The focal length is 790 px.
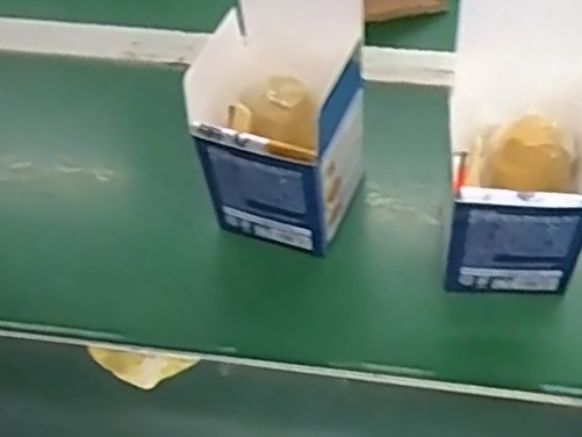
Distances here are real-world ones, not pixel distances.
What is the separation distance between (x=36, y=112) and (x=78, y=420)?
370mm

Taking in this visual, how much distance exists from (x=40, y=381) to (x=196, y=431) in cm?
10.2

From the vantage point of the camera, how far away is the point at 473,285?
0.500m

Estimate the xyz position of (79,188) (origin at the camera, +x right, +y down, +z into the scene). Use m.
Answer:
(-0.211, -0.026, 0.830)

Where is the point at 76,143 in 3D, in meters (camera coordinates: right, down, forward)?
(-0.206, -0.069, 0.806)

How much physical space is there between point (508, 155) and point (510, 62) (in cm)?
5.4

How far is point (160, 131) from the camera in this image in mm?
850

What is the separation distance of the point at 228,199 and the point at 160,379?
0.124m

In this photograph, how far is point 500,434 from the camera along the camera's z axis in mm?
441

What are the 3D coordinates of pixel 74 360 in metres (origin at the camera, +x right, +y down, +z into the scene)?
(-0.132, 0.090, 0.494)

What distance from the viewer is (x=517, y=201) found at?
1.436ft

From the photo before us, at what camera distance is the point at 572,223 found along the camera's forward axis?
17.59 inches

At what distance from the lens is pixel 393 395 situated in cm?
45.9

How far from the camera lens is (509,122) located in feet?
1.564

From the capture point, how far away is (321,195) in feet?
1.634

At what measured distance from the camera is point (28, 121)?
2.491 feet
